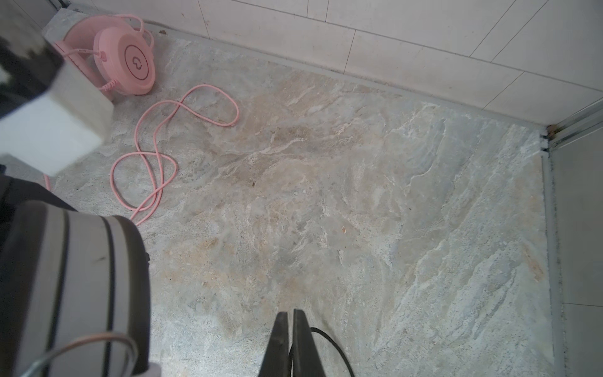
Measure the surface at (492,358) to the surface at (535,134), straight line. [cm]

41

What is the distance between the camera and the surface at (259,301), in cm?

33

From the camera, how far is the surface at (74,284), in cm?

6

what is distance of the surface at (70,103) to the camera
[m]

0.07

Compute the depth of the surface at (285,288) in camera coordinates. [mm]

337

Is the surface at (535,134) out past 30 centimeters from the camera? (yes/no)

yes

